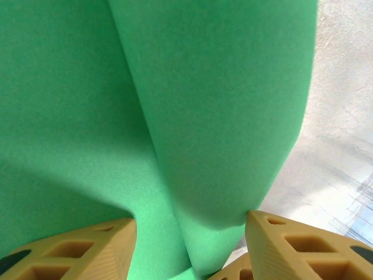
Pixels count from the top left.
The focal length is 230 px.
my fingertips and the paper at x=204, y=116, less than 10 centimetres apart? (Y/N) Y
